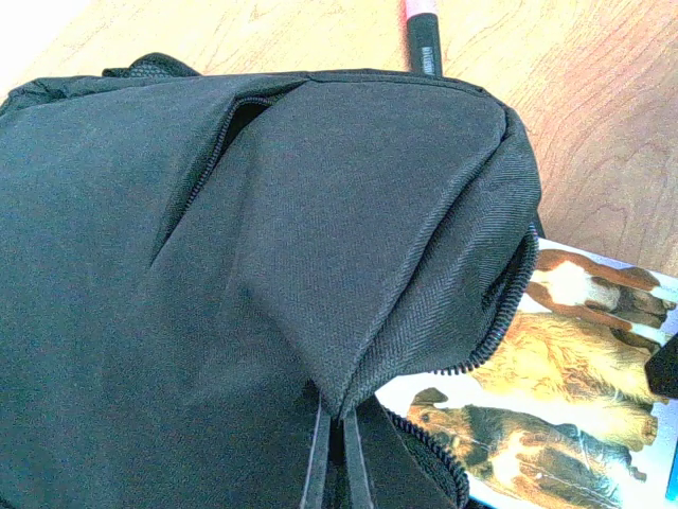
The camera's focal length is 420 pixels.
Input: Checking: how far is the fabric seen at <318, 265> from my camera right now?
Output: Roughly 10.2 centimeters.
Input: Checking: how far is the spot at pixel <493, 104> from my camera right now?
Output: Roughly 12.6 centimeters.
Input: Checking: how far is the spot at pixel <501, 445> from my camera right now?
Output: Roughly 21.8 centimeters.
Input: Checking: how far is the spot at pixel <248, 247> from my camera right now?
Output: Roughly 12.2 centimeters.
Input: Checking: how far is the spot at pixel <553, 427> from my camera right now?
Output: Roughly 21.7 centimeters.
Input: Checking: how far is the spot at pixel <52, 448> from my camera right now?
Output: Roughly 18.0 centimeters.
Input: Between the spot at pixel <308, 298> and the spot at pixel <238, 303>, which is at greater depth?
Output: Probably the spot at pixel <238, 303>.
Input: What's the straight distance from the spot at pixel <308, 298> over to the fabric seen at <318, 265>?
Output: 0.9 centimeters
